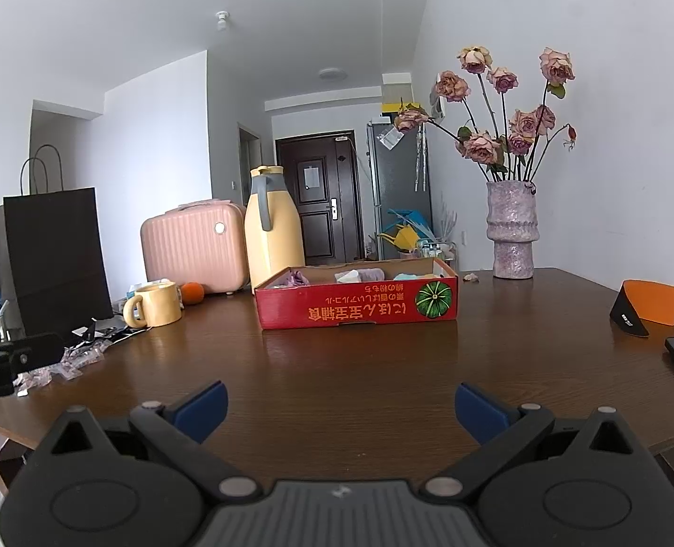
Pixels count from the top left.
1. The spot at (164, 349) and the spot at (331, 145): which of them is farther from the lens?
the spot at (331, 145)
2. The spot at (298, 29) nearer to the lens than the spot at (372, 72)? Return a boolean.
true
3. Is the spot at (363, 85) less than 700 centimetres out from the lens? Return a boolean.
true
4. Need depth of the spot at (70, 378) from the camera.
40 centimetres
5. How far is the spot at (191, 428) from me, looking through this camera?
10 centimetres
